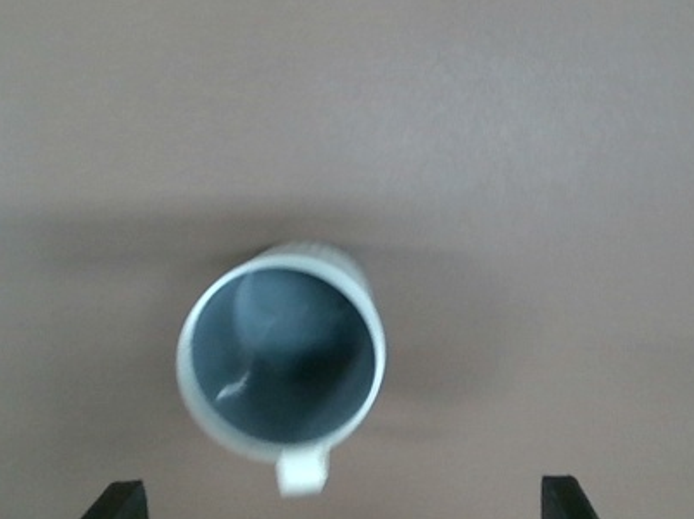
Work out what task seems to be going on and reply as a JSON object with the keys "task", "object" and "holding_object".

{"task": "probably approaching a mug to pick it up, or moving away after releasing it", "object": "mug", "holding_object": false}

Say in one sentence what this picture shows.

A white mug with a bluish-grey inside is seen from above on a plain greyish-brown surface, with two dark gripper tips at the bottom edge.

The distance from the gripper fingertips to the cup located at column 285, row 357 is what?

20.0 cm

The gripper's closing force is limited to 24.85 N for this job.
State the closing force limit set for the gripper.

24.85 N

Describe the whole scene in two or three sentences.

The camera looks down on a plain, greyish-brown surface with soft shadows across it. A single mug with a pale rim and a bluish-grey interior sits left of centre, its handle pointing toward the bottom of the image. Two dark gripper tips poke in at the bottom edge, one on the left and one on the right.

